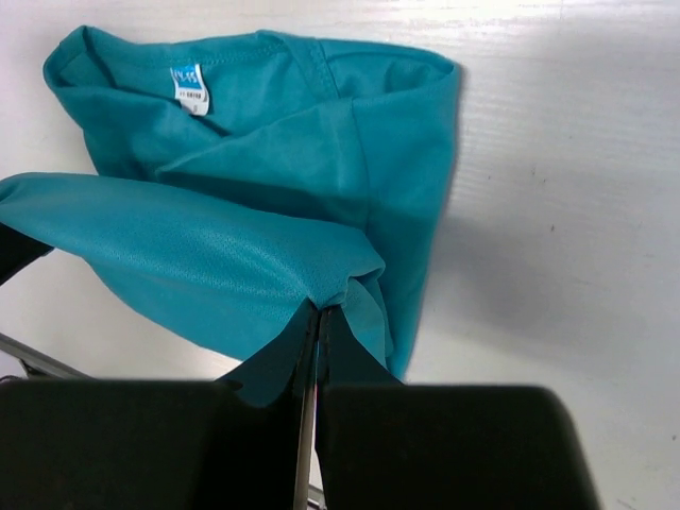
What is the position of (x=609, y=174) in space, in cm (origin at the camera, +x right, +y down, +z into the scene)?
(11.3, -3.6, 17.3)

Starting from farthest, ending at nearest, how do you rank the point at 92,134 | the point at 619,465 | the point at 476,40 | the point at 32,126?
the point at 32,126, the point at 92,134, the point at 619,465, the point at 476,40

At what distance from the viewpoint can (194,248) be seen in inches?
6.67

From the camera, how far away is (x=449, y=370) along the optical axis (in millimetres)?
262

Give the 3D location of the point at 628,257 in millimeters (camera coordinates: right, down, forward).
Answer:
(130, -2, 185)

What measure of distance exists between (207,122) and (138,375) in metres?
0.333

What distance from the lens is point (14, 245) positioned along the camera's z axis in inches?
8.86

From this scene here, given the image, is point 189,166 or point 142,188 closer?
point 142,188

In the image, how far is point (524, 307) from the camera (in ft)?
0.719

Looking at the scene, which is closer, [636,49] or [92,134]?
[636,49]

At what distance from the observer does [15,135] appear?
0.345 m

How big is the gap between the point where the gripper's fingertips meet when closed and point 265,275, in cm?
2.6

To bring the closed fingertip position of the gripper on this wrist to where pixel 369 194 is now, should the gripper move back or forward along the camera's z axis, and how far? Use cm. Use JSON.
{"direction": "forward", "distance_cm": 7.0}

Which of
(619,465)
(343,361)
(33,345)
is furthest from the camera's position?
(33,345)

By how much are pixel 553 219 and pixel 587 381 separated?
9.8 cm

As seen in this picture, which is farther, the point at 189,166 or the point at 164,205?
the point at 189,166

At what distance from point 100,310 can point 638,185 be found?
459 millimetres

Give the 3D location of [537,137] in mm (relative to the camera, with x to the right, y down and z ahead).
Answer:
(85, -54, 179)

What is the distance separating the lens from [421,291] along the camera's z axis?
0.780ft

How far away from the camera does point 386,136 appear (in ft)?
0.656

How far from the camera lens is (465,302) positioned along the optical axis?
0.765ft

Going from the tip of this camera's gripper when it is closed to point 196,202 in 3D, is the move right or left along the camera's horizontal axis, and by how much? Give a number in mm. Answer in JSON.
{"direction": "left", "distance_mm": 61}

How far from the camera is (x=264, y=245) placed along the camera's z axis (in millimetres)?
160

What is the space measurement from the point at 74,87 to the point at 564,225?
0.292m

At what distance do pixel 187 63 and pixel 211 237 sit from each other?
12.5 cm

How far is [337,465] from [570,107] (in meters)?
0.184

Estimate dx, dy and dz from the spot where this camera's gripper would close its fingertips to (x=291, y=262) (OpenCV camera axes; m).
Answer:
(-0.011, -0.016, 0.002)
